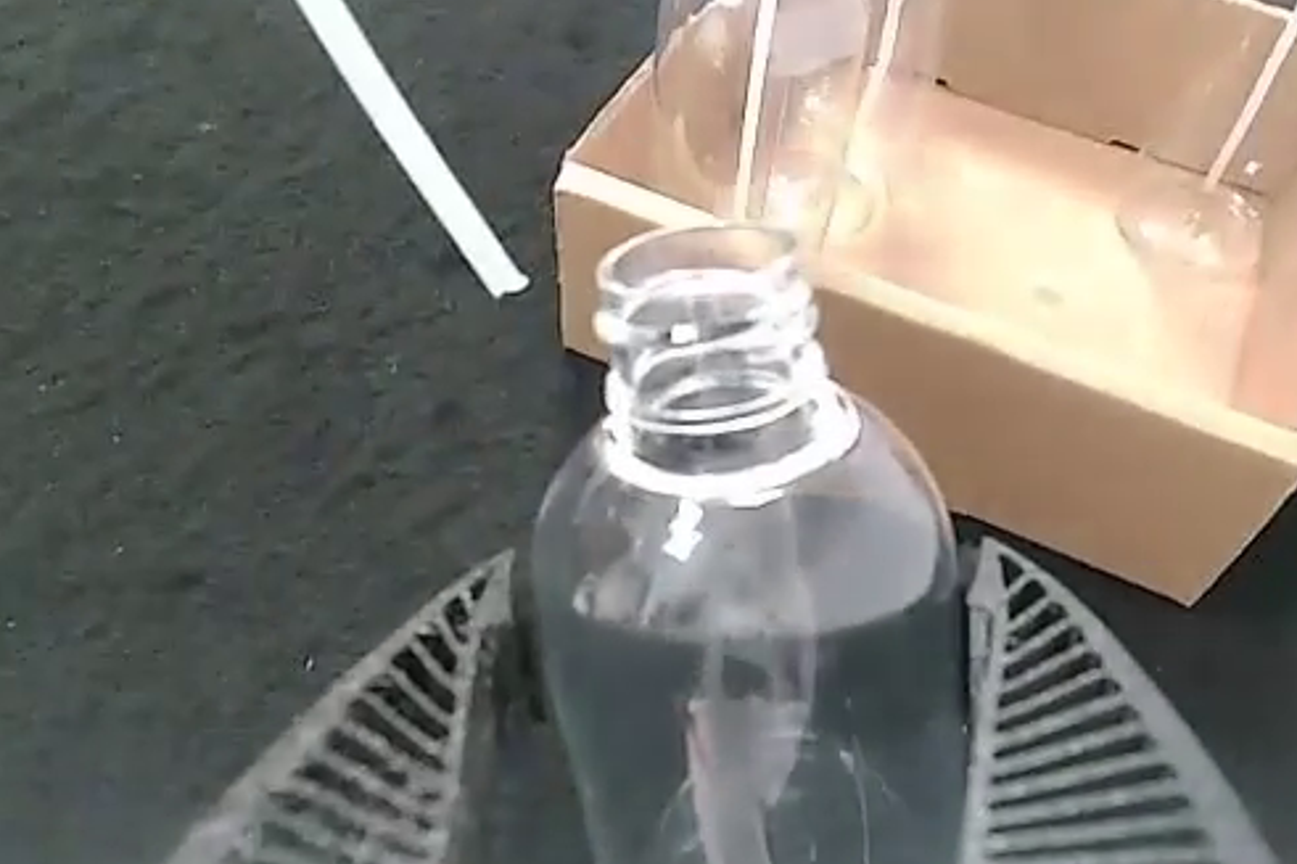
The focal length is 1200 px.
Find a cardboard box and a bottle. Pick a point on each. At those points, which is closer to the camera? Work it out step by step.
Cardboard box: pixel (1044, 365), depth ≈ 22.9 cm
Bottle: pixel (751, 611), depth ≈ 10.8 cm
Depths: 10.8 < 22.9
Answer: bottle
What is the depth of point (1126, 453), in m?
0.234
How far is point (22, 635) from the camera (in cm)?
22.9
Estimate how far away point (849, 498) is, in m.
0.111
